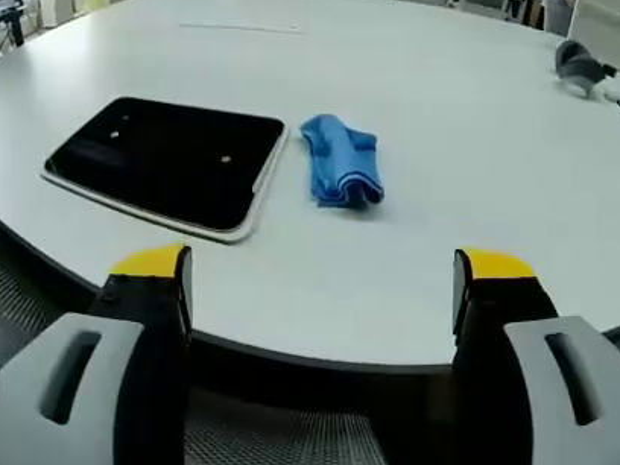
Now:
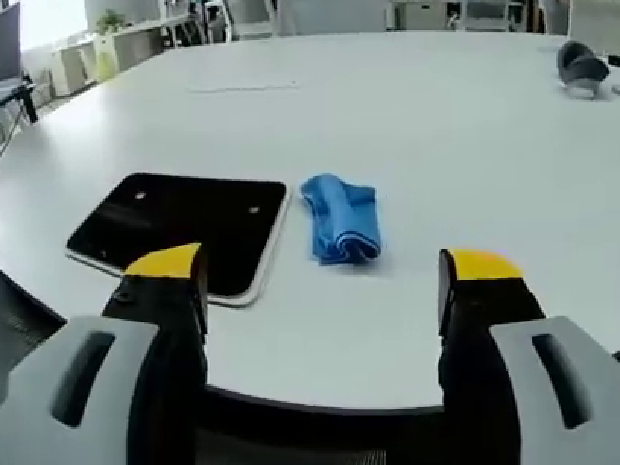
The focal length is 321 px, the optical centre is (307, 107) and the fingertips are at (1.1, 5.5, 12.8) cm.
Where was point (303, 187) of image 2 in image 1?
[303, 126]
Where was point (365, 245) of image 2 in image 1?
[369, 188]
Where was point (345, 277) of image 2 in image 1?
[344, 221]
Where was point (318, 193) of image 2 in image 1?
[319, 133]
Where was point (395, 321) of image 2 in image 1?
[395, 273]
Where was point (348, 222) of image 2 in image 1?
[352, 164]
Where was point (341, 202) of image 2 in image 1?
[343, 144]
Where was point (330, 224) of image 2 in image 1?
[331, 165]
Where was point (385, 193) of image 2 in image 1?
[384, 145]
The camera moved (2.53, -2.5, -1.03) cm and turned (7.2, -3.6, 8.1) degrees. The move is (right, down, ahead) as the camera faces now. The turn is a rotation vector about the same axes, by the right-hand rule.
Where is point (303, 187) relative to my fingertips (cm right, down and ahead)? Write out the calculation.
Match in image 1: (303, 126)
Lens distortion: small
Corrected for the turn = (303, 126) rotated by (-7.2, 3.6, -8.1) degrees = (329, 166)
Shift in x = 329 - 303 = 26 px
Pixels from centre = 329 - 307 = 22 px
Depth = (focal length * move right - pixels from centre * move ahead) / shift = (321 * 2.53 - 22 * (-1.03)) / 26 = (812.13 - (-22.66)) / 26 = 834.79 / 26 = 32.1 cm
Right of the camera: about -0.4 cm
Down from the camera: about 8.2 cm
From the fingertips = (right, down, depth) - fingertips = (-0.4, 8.2, 32.1) - (1.1, 5.5, 12.8) = (-1.5, 2.7, 19.3) cm
Is that point where the fingertips would close? no
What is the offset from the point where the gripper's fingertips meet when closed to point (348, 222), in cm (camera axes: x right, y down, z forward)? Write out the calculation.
Match in image 1: (352, 164)
Lens distortion: small
Corrected for the turn = (352, 164) rotated by (-7.2, 3.6, -8.1) degrees = (385, 199)
Shift in x = 385 - 348 = 37 px
Pixels from centre = 385 - 307 = 78 px
Depth = (focal length * move right - pixels from centre * move ahead) / shift = (321 * 2.53 - 78 * (-1.03)) / 37 = (812.13 - (-80.34)) / 37 = 892.47 / 37 = 24.1 cm
Right of the camera: about 3.3 cm
Down from the camera: about 9.1 cm
From the fingertips = (right, down, depth) - fingertips = (3.3, 9.1, 24.1) - (1.1, 5.5, 12.8) = (2.2, 3.6, 11.3) cm
Is that point where the fingertips would close? no
